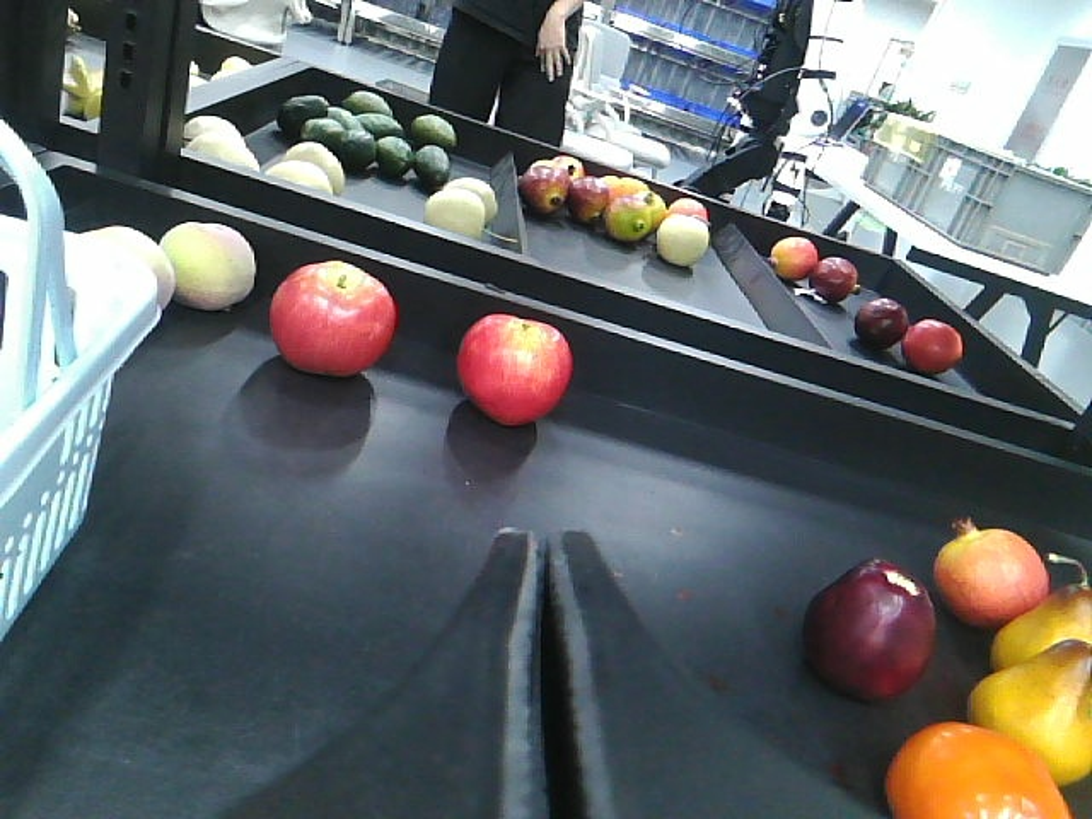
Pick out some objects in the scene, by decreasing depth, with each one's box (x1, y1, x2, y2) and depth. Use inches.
- red apple: [667, 196, 710, 224], 58.8 in
- red apple: [770, 235, 819, 282], 57.9 in
- red apple: [809, 256, 858, 304], 56.1 in
- red apple: [566, 176, 609, 224], 54.3 in
- red apple: [517, 164, 572, 215], 52.9 in
- black divided tray: [176, 60, 1090, 461], 50.7 in
- green avocado: [413, 145, 450, 191], 50.5 in
- green avocado: [375, 136, 415, 179], 50.0 in
- green avocado: [276, 94, 329, 142], 49.9 in
- red apple: [853, 297, 909, 350], 49.4 in
- red apple: [901, 319, 964, 374], 47.5 in
- red apple: [457, 314, 573, 427], 27.1 in
- red apple: [270, 261, 398, 377], 25.9 in
- yellow pear: [991, 553, 1092, 671], 22.9 in
- red apple: [804, 558, 935, 701], 20.5 in
- yellow pear: [967, 640, 1092, 785], 20.0 in
- black divided tray: [0, 166, 1092, 819], 18.8 in
- white plastic basket: [0, 119, 159, 640], 14.9 in

